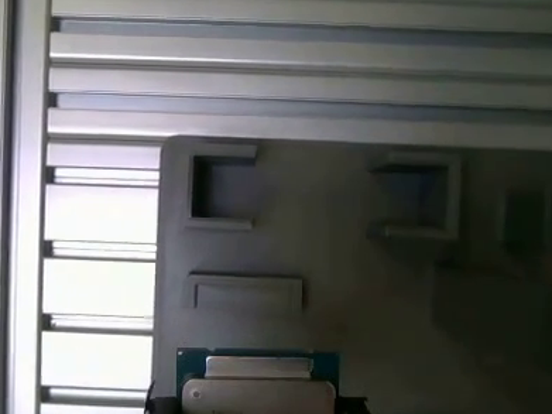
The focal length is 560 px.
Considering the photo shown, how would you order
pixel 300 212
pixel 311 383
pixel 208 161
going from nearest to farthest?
pixel 311 383, pixel 208 161, pixel 300 212

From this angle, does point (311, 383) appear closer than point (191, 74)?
Yes

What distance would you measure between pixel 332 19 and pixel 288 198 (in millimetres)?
97

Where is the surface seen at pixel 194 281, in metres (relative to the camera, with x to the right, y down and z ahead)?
(-0.041, 0.038, 0.277)

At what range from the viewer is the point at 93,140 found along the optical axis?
0.290 metres

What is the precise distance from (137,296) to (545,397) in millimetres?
223

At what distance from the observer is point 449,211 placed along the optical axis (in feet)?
0.856

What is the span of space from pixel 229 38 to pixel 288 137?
0.061 metres

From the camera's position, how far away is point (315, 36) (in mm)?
303

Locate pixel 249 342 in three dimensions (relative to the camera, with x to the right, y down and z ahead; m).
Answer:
(-0.014, 0.071, 0.288)

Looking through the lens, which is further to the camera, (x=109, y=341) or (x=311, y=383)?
(x=109, y=341)

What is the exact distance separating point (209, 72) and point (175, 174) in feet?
0.187

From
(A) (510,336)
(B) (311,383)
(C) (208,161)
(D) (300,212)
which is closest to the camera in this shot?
(B) (311,383)

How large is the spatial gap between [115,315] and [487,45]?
9.57 inches

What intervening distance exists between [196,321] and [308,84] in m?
0.137

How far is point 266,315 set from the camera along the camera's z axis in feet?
0.948

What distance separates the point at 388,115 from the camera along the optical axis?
0.306 m

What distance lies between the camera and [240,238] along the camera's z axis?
289 mm

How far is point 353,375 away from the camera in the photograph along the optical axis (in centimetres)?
29.3

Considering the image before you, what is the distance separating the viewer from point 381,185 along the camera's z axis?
29.8 centimetres

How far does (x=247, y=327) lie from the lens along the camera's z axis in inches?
11.34

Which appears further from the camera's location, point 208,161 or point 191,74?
point 191,74

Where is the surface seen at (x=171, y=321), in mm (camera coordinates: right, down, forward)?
(-54, 59, 284)
